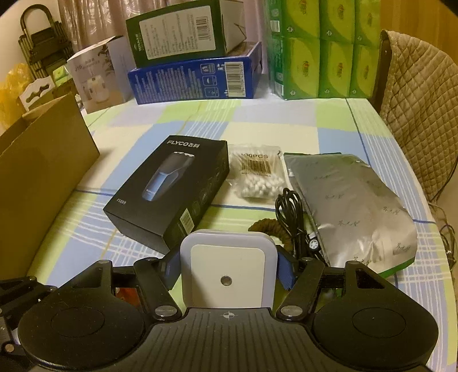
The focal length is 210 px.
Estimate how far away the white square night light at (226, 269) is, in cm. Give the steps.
True size ≈ 5.3 cm
Endpoints: (180, 268), (276, 272)
Size in the image = √((276 - 180)² + (272 - 268)²) = 96 px
Depth = focal length · true size / size in the image = 210 · 5.3 / 96 = 11.6 cm
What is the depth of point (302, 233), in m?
0.17
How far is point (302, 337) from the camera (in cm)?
4.5
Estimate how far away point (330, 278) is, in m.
0.08
